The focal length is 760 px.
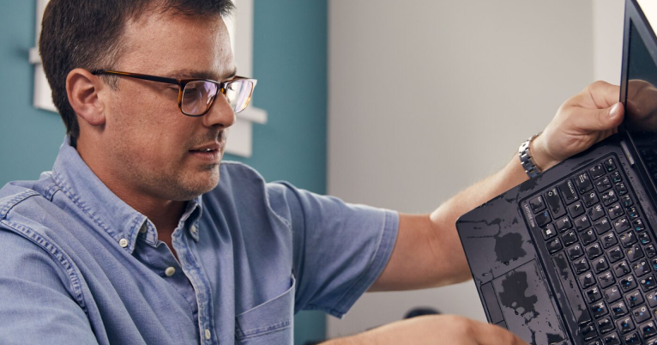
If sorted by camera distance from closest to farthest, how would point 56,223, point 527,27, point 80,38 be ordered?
1. point 56,223
2. point 80,38
3. point 527,27

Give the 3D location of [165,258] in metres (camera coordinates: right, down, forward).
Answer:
(-0.23, 0.12, 1.04)

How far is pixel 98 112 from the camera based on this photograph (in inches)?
44.7

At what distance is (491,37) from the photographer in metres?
2.81

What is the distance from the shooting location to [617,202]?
781 mm

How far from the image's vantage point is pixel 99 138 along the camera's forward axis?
114cm

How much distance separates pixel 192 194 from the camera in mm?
1087

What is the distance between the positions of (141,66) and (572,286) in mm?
669

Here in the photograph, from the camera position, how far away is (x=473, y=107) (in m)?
2.82

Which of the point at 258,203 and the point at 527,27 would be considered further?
the point at 527,27

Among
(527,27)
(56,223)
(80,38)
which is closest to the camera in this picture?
(56,223)

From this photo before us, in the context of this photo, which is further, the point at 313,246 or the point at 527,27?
the point at 527,27

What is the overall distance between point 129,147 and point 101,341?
33cm

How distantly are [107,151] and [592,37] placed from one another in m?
1.95

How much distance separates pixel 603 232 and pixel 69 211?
2.24 ft

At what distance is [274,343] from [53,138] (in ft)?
3.67

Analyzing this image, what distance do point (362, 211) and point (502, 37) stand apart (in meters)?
1.66

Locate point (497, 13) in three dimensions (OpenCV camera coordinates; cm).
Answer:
(61, -58, 280)

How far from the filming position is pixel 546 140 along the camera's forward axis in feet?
3.48

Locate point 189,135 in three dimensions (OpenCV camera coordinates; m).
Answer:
(-0.20, -0.05, 1.09)

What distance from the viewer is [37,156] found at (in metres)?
1.93

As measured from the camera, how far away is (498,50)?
9.13 feet

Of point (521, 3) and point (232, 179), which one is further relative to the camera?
point (521, 3)
